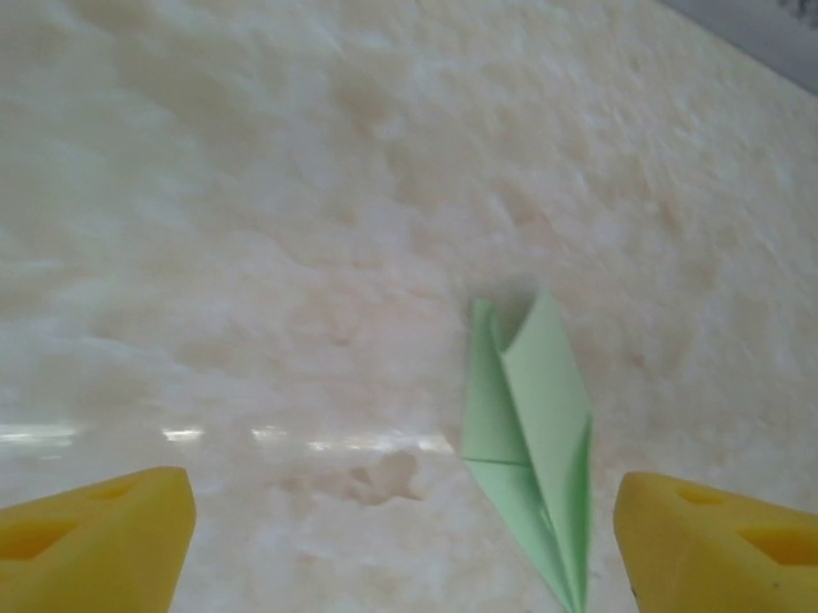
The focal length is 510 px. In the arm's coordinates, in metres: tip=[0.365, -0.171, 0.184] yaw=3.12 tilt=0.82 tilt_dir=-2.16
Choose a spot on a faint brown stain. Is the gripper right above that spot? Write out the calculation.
Faint brown stain: at (372, 479)
Going straight down, the gripper lands at: (226, 446)
Error right in the picture: about 0.075 m
Error up in the picture: about -0.017 m
Picture right, in the arm's axes = (cos(yaw), sin(yaw)) = (cos(3.12), sin(3.12)) = (-1.000, 0.022)
Picture up, in the arm's axes = (-sin(yaw), cos(yaw)) = (-0.022, -1.000)
Move = error right * picture right + error up * picture up = 0.075 * (-1.000, 0.022) + (-0.017) * (-0.022, -1.000) = (-0.075, 0.019) m
New position = tip + move = (0.365, -0.171) + (-0.075, 0.019) = (0.290, -0.152) m
Length of the move = sqrt((-0.075)^2 + 0.019^2) = 0.077 m
Lined up (within 0.02 m)? 0.077 >= 0.02, so no
